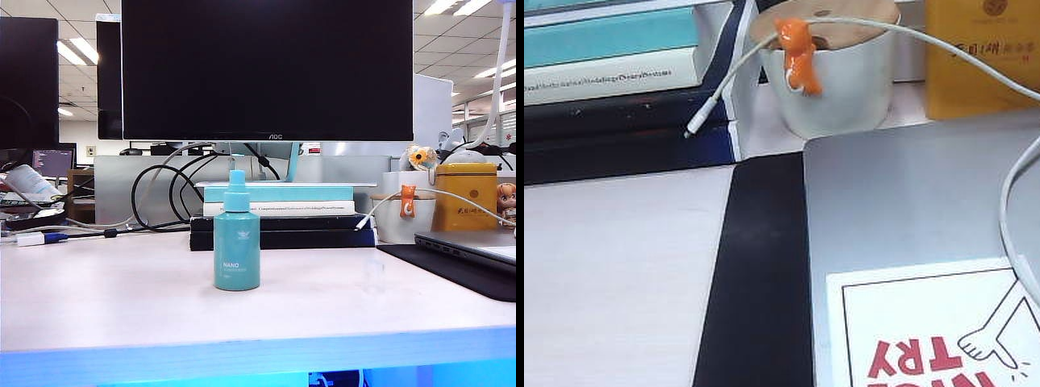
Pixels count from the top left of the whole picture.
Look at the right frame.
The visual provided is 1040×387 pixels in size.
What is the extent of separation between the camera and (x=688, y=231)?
1.200 feet

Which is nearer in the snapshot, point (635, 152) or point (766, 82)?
point (635, 152)

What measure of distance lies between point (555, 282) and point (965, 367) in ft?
0.769

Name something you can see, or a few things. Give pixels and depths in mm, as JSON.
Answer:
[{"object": "white cup", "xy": [838, 66], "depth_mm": 380}, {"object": "yellow tin", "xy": [994, 0], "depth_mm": 370}, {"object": "closed laptop", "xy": [986, 277], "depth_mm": 263}]

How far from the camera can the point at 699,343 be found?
28.9cm

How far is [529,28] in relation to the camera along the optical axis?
419mm

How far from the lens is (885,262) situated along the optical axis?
0.281m

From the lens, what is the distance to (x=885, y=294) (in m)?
0.264

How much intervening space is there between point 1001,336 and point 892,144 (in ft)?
0.538

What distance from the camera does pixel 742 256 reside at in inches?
13.19

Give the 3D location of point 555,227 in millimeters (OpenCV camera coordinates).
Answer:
(-148, 22, 389)

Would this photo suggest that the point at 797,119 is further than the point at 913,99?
No

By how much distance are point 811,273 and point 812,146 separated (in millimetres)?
122

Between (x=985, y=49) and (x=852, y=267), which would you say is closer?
(x=852, y=267)

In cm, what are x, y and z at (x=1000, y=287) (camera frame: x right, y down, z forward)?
(9.7, 4.1, 25.7)

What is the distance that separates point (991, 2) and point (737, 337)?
260mm

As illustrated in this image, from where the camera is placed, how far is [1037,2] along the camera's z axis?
366 millimetres

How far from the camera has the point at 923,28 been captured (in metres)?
0.441
